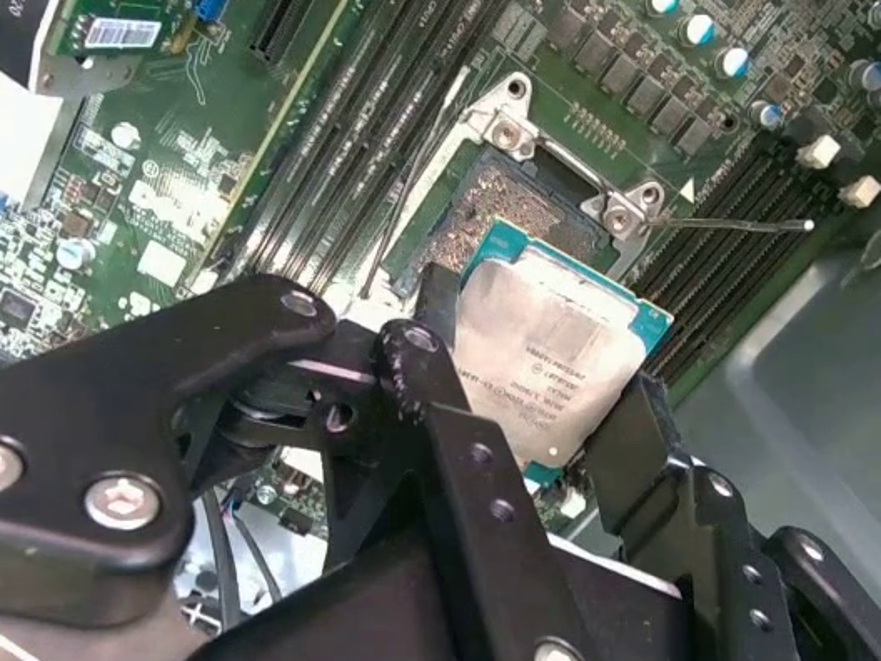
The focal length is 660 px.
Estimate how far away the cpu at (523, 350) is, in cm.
15.1
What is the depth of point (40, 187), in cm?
21.2
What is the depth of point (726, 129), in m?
0.21
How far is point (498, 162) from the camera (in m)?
0.21
